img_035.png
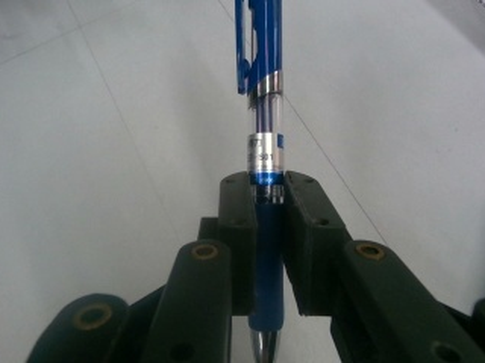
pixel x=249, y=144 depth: 91 mm
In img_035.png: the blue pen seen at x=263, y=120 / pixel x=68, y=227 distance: 142 mm
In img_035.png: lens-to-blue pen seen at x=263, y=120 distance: 89 mm
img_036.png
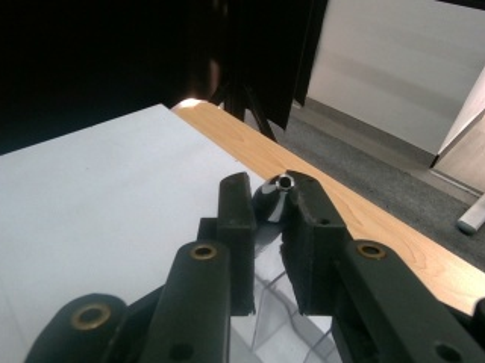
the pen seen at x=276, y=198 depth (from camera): 92 mm
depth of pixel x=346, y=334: 70 mm
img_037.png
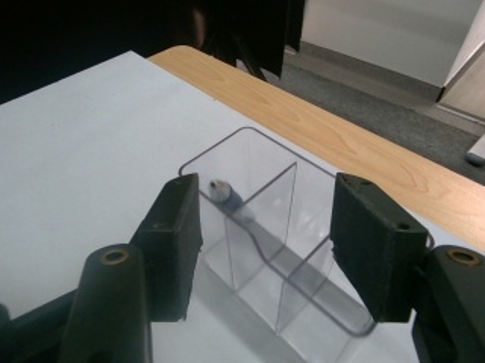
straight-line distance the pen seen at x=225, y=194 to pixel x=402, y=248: 91 mm
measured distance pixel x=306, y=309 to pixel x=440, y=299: 107 mm
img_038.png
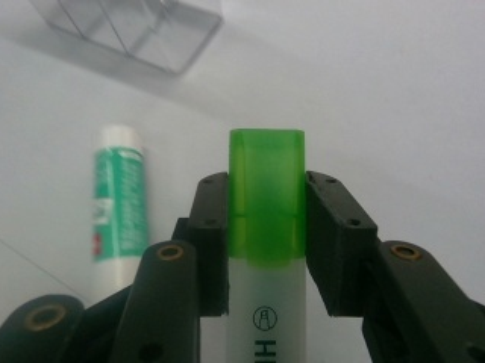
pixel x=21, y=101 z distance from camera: 215 mm
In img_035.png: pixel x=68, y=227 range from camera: 180 mm
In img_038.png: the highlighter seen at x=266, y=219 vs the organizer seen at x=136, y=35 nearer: The highlighter
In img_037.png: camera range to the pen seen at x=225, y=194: 152 mm
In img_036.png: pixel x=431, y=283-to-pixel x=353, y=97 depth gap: 1347 mm
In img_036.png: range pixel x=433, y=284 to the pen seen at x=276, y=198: 338 mm
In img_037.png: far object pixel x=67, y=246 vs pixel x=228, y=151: Pixel x=67, y=246
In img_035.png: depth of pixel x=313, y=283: 70 mm
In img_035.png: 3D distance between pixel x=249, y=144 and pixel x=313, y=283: 41 mm
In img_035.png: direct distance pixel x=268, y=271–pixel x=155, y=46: 180 mm
